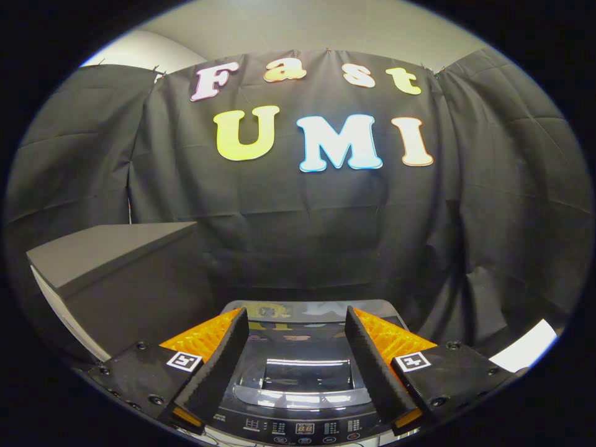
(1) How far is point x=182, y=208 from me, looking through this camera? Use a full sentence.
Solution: Point x=182, y=208 has a depth from the camera of 861 millimetres.
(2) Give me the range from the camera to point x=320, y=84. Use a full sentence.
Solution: Point x=320, y=84 is at a depth of 791 millimetres.
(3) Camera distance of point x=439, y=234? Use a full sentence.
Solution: The estimated depth of point x=439, y=234 from the camera is 834 millimetres.
